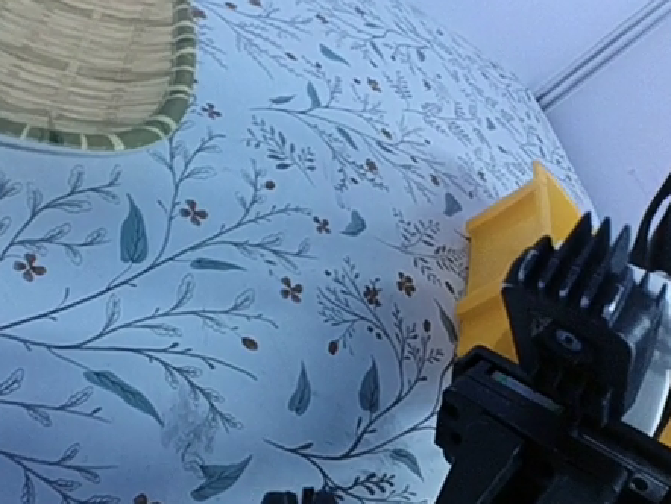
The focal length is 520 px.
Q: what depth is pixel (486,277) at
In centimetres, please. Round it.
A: approximately 36 centimetres
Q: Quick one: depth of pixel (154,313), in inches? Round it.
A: approximately 8 inches
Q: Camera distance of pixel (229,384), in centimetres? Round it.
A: approximately 21 centimetres
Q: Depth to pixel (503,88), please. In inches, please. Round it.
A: approximately 29 inches
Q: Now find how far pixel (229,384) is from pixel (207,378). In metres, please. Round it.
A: approximately 0.01 metres
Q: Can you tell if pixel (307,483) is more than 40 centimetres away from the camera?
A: no
